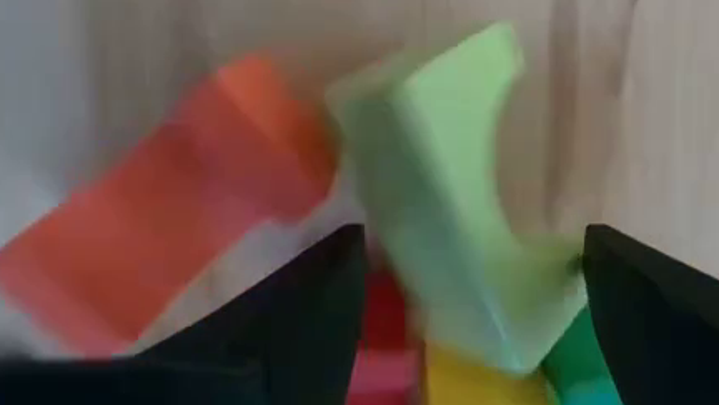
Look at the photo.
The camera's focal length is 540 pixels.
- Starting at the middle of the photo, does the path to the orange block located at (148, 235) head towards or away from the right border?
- away from
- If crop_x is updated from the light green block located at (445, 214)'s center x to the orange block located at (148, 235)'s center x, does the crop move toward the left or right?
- left
